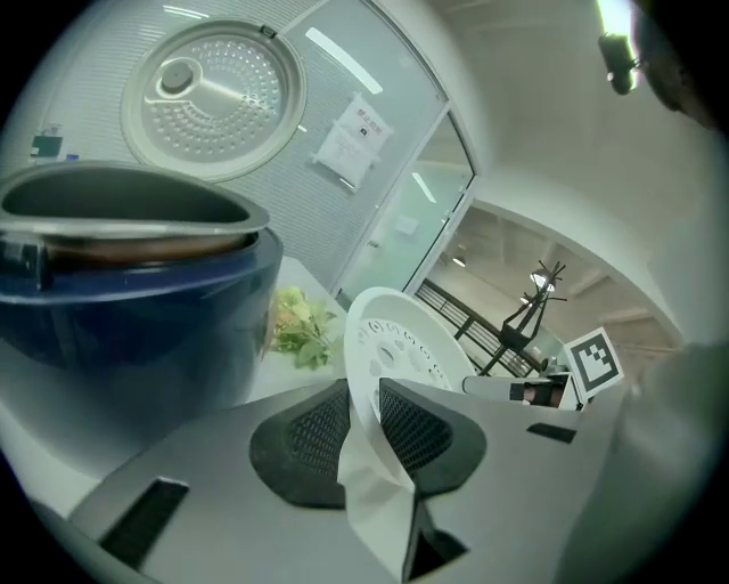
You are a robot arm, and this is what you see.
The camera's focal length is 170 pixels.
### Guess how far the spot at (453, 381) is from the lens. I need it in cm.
about 18.9 cm

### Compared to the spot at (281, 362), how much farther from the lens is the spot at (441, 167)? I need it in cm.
about 125.1 cm

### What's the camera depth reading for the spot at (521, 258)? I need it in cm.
about 338.5 cm

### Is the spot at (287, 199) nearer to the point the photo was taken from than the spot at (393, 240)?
yes

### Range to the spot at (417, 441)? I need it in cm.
about 7.0 cm

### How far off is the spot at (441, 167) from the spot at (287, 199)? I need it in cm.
about 169.8 cm

